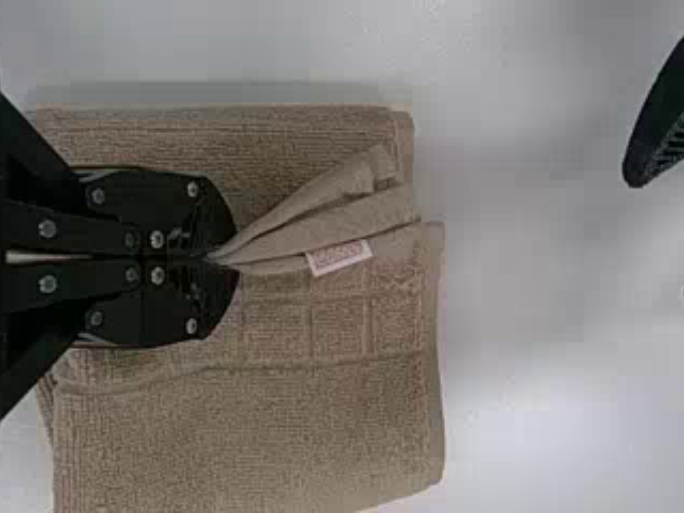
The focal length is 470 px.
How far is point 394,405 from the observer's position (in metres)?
0.235

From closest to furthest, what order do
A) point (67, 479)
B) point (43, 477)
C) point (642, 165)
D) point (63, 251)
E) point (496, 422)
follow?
point (63, 251) → point (642, 165) → point (67, 479) → point (43, 477) → point (496, 422)

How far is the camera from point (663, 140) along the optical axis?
0.530ft

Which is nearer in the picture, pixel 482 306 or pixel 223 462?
pixel 223 462

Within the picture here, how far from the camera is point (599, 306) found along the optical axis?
29.7cm

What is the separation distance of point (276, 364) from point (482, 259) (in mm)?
132

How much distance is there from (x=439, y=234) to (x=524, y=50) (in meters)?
0.118

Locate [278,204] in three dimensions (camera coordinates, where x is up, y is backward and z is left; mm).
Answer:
(25, -225, 29)

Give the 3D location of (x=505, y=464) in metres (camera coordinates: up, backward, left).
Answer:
(-0.143, -0.307, -0.112)

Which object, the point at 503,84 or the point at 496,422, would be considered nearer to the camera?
the point at 503,84

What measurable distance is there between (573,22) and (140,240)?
10.03 inches

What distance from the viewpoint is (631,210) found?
0.943ft

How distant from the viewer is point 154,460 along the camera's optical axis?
0.699 feet

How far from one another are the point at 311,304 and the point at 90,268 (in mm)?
102

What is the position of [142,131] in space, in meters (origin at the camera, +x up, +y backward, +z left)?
(0.055, -0.214, 0.087)

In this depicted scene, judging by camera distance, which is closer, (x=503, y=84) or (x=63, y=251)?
(x=63, y=251)

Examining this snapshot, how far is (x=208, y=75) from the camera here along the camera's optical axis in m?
0.221

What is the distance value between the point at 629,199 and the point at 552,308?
88 mm

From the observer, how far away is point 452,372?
0.925 ft

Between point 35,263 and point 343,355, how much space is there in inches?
5.38

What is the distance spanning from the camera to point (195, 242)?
185 millimetres

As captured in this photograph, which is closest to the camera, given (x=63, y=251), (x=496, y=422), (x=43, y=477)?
(x=63, y=251)

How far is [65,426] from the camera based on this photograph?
209 millimetres
